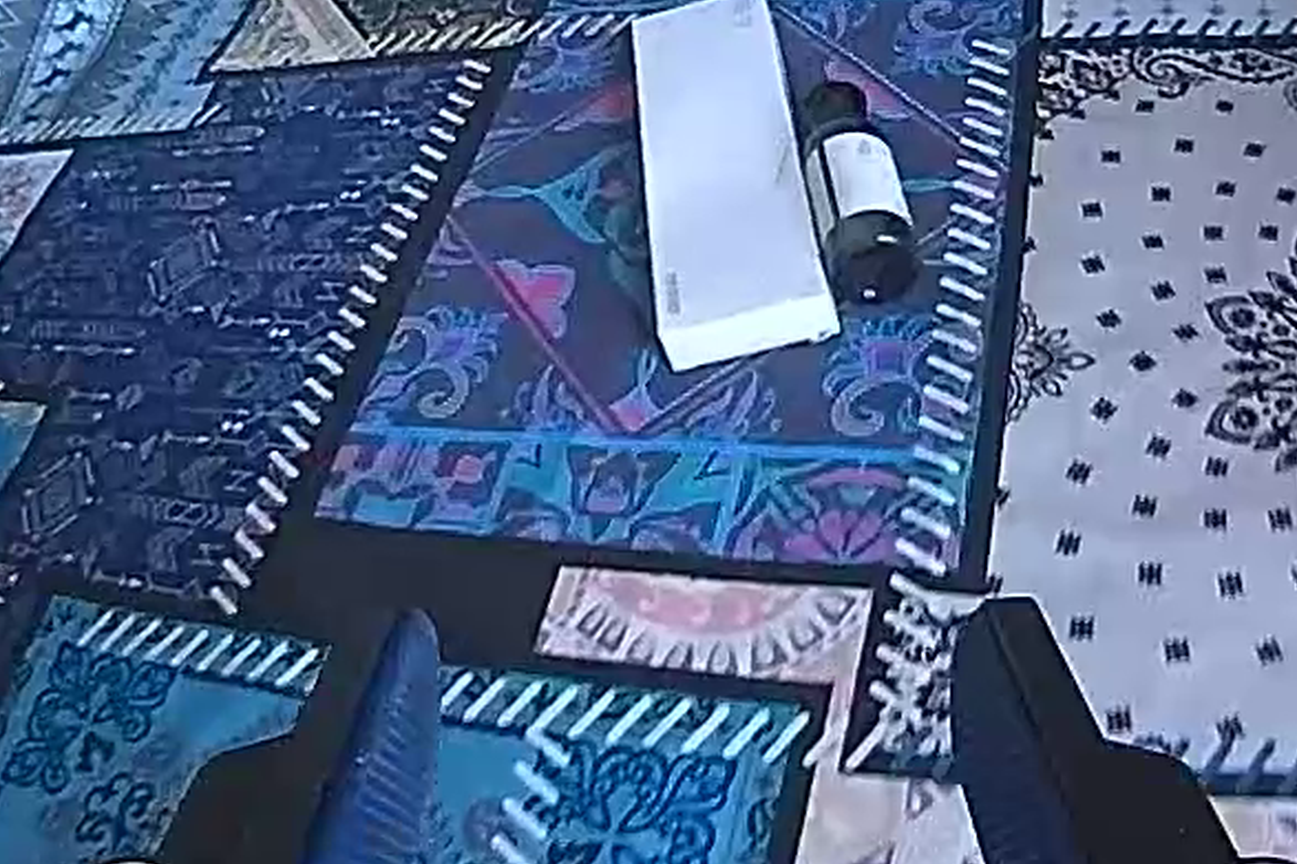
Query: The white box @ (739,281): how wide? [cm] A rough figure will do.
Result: approx. 5 centimeters
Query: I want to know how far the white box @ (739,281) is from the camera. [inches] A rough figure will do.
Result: approx. 15 inches
